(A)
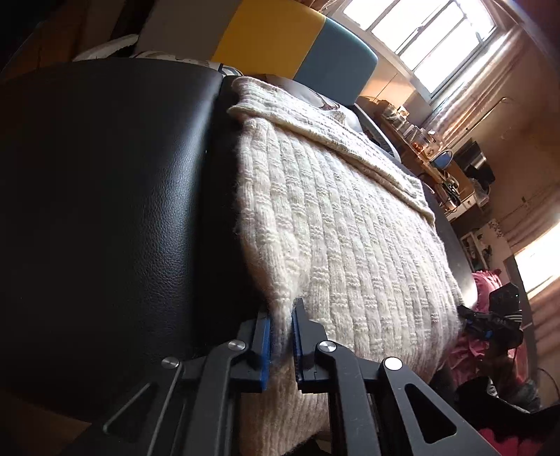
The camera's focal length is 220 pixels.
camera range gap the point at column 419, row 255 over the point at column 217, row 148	6.6 centimeters
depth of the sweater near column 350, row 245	19.0 centimeters
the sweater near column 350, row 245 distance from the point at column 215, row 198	12.5 centimeters
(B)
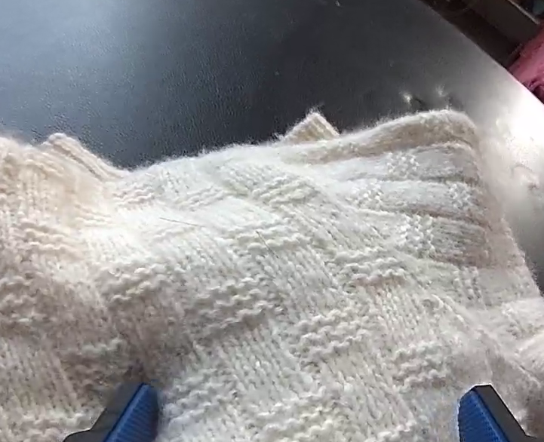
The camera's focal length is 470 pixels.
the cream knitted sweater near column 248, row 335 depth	12.5 centimeters
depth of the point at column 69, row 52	29.1 centimeters
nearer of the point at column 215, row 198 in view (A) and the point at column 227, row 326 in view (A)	the point at column 227, row 326 in view (A)
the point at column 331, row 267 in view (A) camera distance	16.5 centimeters
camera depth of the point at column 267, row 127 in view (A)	21.9 centimeters
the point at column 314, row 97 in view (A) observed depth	75.1 centimeters
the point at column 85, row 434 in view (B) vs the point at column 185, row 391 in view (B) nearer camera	the point at column 85, row 434 in view (B)
